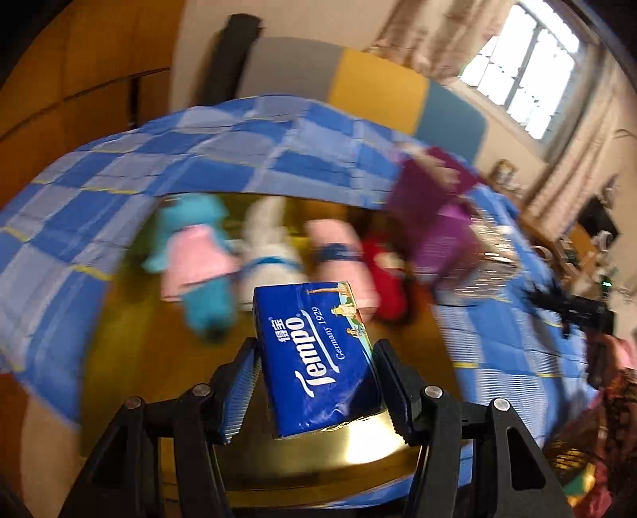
The surface at [297, 155] sits 483 millimetres from the camera.
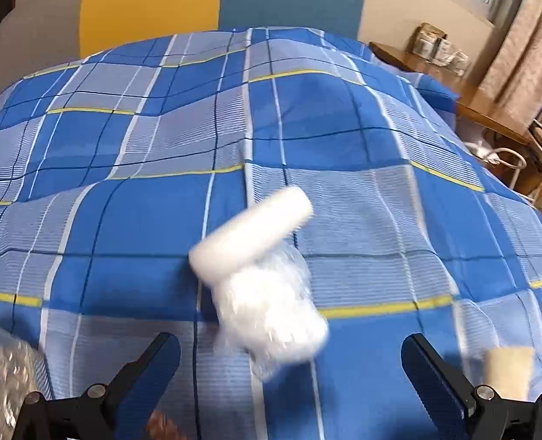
The surface at [402, 257] sits 212 millimetres from the camera.
